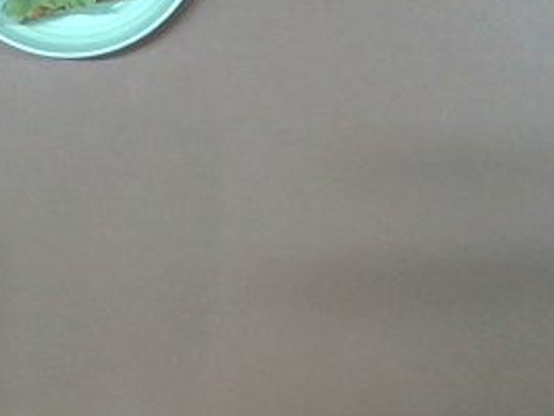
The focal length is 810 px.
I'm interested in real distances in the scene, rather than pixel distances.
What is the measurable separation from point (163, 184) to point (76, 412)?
0.201m

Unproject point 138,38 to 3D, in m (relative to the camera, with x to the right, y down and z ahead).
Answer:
(-0.099, -0.120, 0.564)

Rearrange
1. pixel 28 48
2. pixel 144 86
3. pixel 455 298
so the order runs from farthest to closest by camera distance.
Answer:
pixel 455 298 > pixel 144 86 > pixel 28 48

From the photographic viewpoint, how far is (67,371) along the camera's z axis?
636 mm

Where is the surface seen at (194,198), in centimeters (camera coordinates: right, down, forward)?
(-6.4, -0.7, 61.4)

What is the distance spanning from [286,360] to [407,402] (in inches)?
4.05

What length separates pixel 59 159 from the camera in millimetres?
602

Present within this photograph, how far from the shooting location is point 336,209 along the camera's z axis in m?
0.622

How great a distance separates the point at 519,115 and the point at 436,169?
0.240ft

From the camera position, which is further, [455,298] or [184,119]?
[455,298]

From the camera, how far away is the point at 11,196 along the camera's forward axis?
0.606 meters

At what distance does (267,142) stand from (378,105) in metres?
0.087

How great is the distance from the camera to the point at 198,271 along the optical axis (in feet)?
2.051

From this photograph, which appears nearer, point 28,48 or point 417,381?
point 28,48

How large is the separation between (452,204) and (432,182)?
2.4 cm

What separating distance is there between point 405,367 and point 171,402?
7.38 inches

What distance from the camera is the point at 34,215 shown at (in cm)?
60.9

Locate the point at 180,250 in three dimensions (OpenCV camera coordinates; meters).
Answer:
(-0.076, 0.033, 0.621)

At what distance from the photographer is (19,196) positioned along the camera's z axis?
606 millimetres

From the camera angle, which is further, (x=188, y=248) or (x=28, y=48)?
(x=188, y=248)

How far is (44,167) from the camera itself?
1.977ft

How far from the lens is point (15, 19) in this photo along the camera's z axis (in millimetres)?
547

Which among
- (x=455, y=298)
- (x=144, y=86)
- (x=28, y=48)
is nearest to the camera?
(x=28, y=48)
